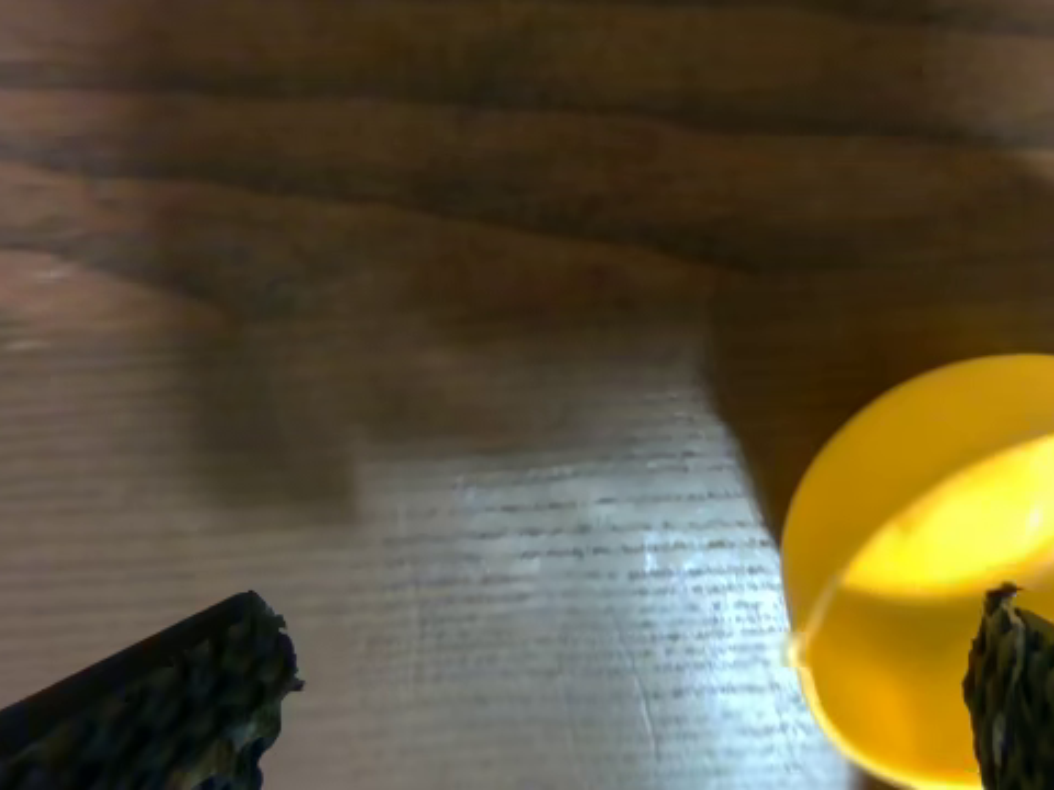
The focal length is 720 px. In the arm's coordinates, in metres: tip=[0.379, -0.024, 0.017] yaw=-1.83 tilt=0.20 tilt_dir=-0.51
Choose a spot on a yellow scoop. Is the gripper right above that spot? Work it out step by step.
Yellow scoop: pixel (1004, 503)
Going straight down, the gripper lands at: (622, 551)
Offset right in the image ≈ 0.063 m
Offset up in the image ≈ 0.011 m
Image right, in the arm's axes = (cos(yaw), sin(yaw)) = (cos(-1.83), sin(-1.83)) = (-0.256, -0.967)
Image up, in the arm's axes = (-sin(yaw), cos(yaw)) = (0.967, -0.256)
Move = offset right · image right + offset up · image up = 0.063 · (-0.256, -0.967) + 0.011 · (0.967, -0.256) = (-0.005, -0.064) m
Goal = tip + move = (0.379, -0.024) + (-0.005, -0.064) = (0.374, -0.088) m
Length of the move = √((-0.005)² + (-0.064)²) = 0.064 m
Lined up (within 0.02 m)? 0.064 ≥ 0.02, so no
